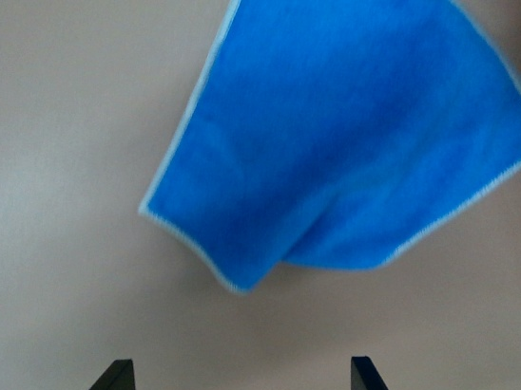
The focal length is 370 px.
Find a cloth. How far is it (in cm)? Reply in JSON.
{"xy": [352, 152], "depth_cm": 25.8}
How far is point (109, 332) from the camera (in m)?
0.350
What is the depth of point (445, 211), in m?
0.275
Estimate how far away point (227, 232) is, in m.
0.292
